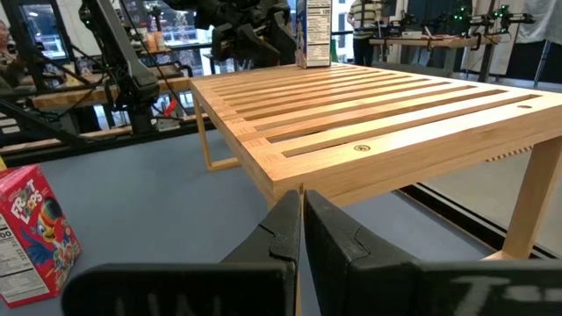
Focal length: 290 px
The approach-axis offset between the TCP and the box at 39,246 is 14 cm.
The in-plane displacement between the gripper axis and the box at 39,246 amounts to 25 cm to the left and 13 cm down.
